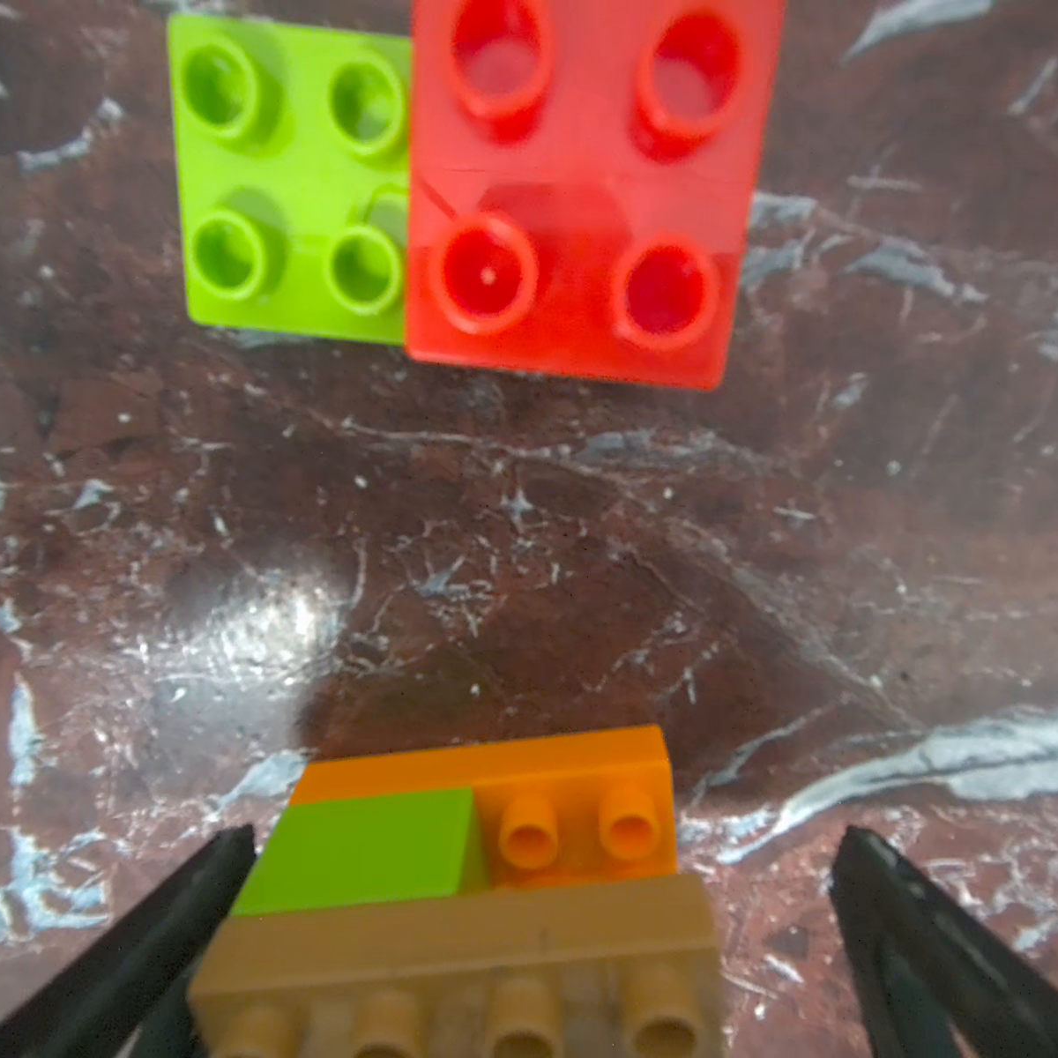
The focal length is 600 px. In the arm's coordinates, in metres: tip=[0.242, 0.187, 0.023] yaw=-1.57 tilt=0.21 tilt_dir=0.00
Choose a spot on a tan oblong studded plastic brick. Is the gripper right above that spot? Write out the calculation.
Tan oblong studded plastic brick: pixel (576, 972)
Spot straight below the gripper: (545, 858)
Error right in the image ≈ 0.004 m
Error up in the image ≈ 0.008 m, ignoring height (the point only appears below the landing spot because of the viewpoint)
Image right, in the arm's axes = (cos(yaw), sin(yaw)) = (cos(-1.57), sin(-1.57)) = (0.001, -1.000)
Image up, in the arm's axes = (-sin(yaw), cos(yaw)) = (1.000, 0.001)
Move = error right * image right + error up * image up = 0.004 * (0.001, -1.000) + 0.008 * (1.000, 0.001) = (0.008, -0.004) m
Goal = tip + move = (0.242, 0.187) + (0.008, -0.004) = (0.250, 0.183) m
Length of the move = sqrt(0.008^2 + (-0.004)^2) = 0.009 m
Lined up (within 0.02 m)? 0.009 < 0.02, so yes
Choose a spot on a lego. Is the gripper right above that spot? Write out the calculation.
Lego: pixel (587, 108)
Spot straight below the gripper: (545, 858)
Error right in the image ≈ 0.003 m
Error up in the image ≈ 0.092 m
Image right, in the arm's axes = (cos(yaw), sin(yaw)) = (cos(-1.57), sin(-1.57)) = (0.001, -1.000)
Image up, in the arm's axes = (-sin(yaw), cos(yaw)) = (1.000, 0.001)
Move = error right * image right + error up * image up = 0.003 * (0.001, -1.000) + 0.092 * (1.000, 0.001) = (0.092, -0.003) m
Goal = tip + move = (0.242, 0.187) + (0.092, -0.003) = (0.334, 0.184) m
Length of the move = sqrt(0.092^2 + (-0.003)^2) = 0.092 m
Lined up (within 0.02 m)? 0.092 >= 0.02, so no
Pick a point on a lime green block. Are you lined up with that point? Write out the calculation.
Lime green block: pixel (287, 97)
Spot straight below the gripper: (545, 858)
Error right in the image ≈ -0.030 m
Error up in the image ≈ 0.099 m
Image right, in the arm's axes = (cos(yaw), sin(yaw)) = (cos(-1.57), sin(-1.57)) = (0.001, -1.000)
Image up, in the arm's axes = (-sin(yaw), cos(yaw)) = (1.000, 0.001)
Move = error right * image right + error up * image up = -0.030 * (0.001, -1.000) + 0.099 * (1.000, 0.001) = (0.099, 0.030) m
Goal = tip + move = (0.242, 0.187) + (0.099, 0.030) = (0.341, 0.217) m
Length of the move = sqrt(0.099^2 + 0.030^2) = 0.103 m
Lined up (within 0.02 m)? 0.103 >= 0.02, so no
